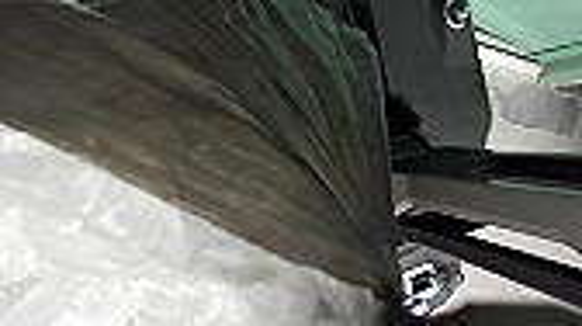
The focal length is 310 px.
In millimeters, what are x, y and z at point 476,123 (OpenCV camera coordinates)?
(332, -72, 564)

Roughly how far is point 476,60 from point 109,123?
62.8 cm

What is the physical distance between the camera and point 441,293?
479mm

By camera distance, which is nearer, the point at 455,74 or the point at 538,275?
the point at 538,275

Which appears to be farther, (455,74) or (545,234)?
(455,74)

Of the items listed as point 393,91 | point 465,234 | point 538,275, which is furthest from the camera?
point 393,91

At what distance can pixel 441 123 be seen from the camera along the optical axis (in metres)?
0.53

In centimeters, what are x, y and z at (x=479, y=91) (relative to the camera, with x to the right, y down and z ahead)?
(34.3, -12.9, 57.1)

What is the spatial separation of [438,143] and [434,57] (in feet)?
0.49

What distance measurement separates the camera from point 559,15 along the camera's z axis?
1047mm

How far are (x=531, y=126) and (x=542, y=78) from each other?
0.663ft

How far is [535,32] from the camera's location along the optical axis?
1.15m

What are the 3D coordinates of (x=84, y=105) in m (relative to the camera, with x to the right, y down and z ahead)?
(-0.081, -0.022, 0.123)

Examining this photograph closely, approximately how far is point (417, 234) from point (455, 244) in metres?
0.04

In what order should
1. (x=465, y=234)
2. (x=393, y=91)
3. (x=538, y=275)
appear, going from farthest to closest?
(x=393, y=91)
(x=465, y=234)
(x=538, y=275)

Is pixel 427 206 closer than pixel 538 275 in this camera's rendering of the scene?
No

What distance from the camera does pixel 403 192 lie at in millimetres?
292

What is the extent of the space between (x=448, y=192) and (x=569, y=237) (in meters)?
0.08

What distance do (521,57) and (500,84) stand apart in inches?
5.46

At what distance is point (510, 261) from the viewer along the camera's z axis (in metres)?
0.22

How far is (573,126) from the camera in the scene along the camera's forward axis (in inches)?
46.53

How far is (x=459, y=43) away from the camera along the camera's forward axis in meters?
0.56

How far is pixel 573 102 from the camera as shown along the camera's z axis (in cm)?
118.1
